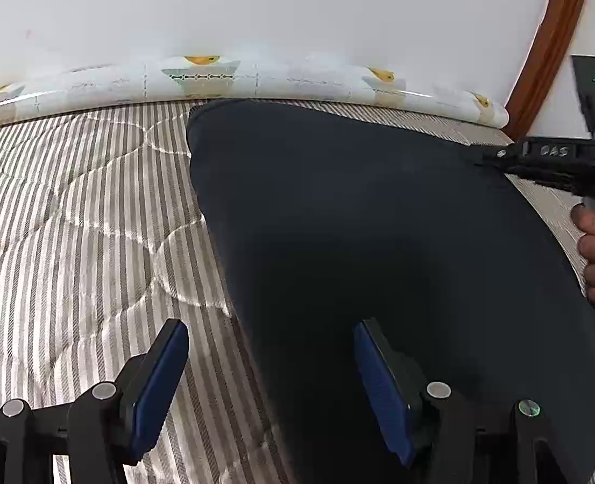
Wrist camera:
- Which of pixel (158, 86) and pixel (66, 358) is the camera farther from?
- Pixel (158, 86).
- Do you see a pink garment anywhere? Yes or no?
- No.
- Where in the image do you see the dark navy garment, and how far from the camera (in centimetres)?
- (384, 244), 14.6 cm
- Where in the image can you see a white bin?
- Not in frame.
